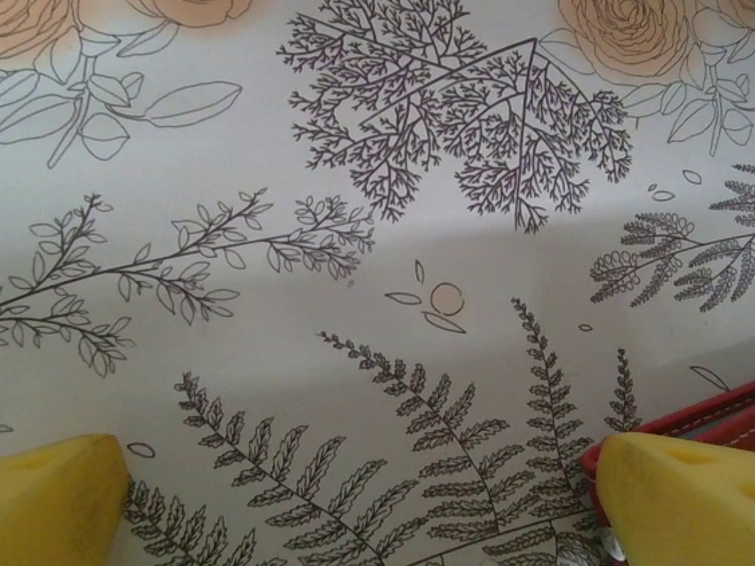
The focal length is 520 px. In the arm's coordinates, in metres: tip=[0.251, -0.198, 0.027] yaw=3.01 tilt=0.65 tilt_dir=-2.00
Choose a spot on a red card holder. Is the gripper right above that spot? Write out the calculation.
Red card holder: pixel (751, 418)
Where the gripper would land: (367, 442)
Offset right in the picture ~ 0.075 m
Offset up in the picture ~ 0.003 m
Picture right, in the arm's axes = (cos(yaw), sin(yaw)) = (cos(3.01), sin(3.01)) = (-0.991, 0.131)
Picture up, in the arm's axes = (-sin(yaw), cos(yaw)) = (-0.131, -0.991)
Move = offset right * picture right + offset up * picture up = 0.075 * (-0.991, 0.131) + 0.003 * (-0.131, -0.991) = (-0.075, 0.007) m
Target = tip + move = (0.251, -0.198) + (-0.075, 0.007) = (0.176, -0.191) m
Distance to move = sqrt((-0.075)**2 + 0.007**2) = 0.075 m
Lined up (within 0.02 m)? 0.075 >= 0.02, so no
